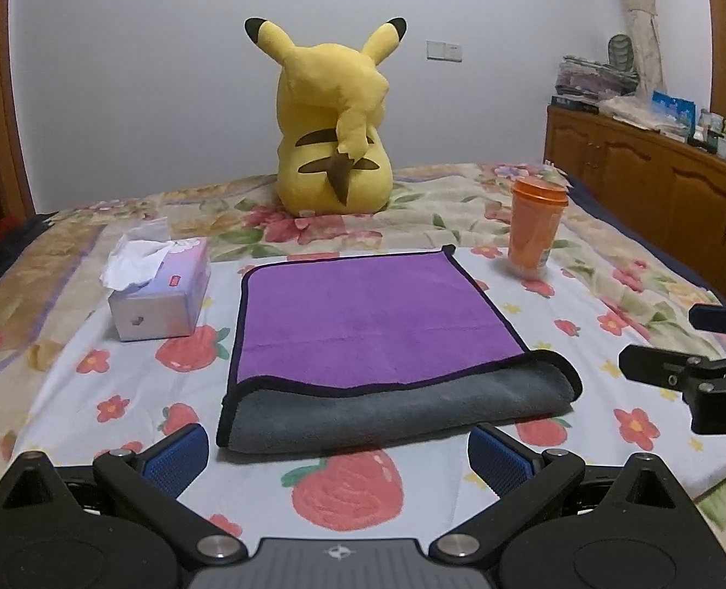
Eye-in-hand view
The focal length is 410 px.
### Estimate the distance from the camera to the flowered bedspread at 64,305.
18.6 inches.

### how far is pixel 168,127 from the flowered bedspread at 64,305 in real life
51.8 inches.

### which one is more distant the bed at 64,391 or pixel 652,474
The bed at 64,391.

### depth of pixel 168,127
58.6 inches.

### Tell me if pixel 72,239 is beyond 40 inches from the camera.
No.

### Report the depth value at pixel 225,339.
15.8 inches.

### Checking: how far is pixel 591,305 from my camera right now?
19.2 inches.

